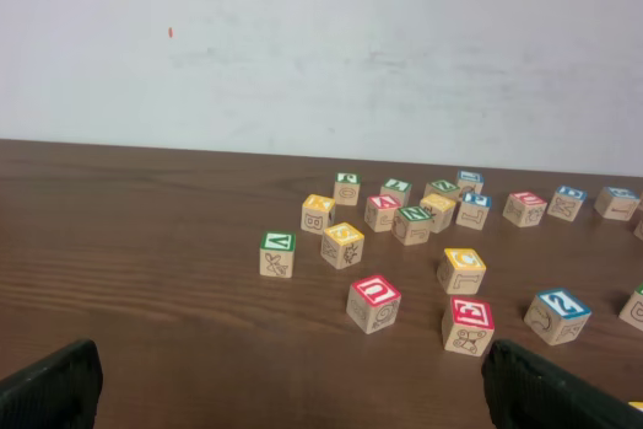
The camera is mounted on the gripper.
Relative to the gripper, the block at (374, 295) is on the right.
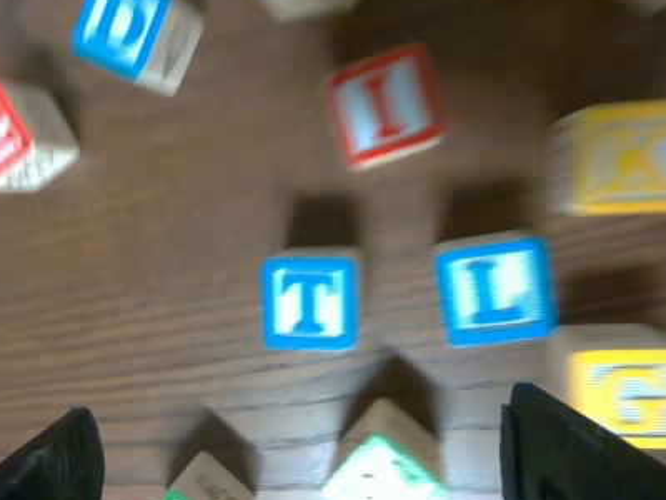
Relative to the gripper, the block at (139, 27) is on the left.
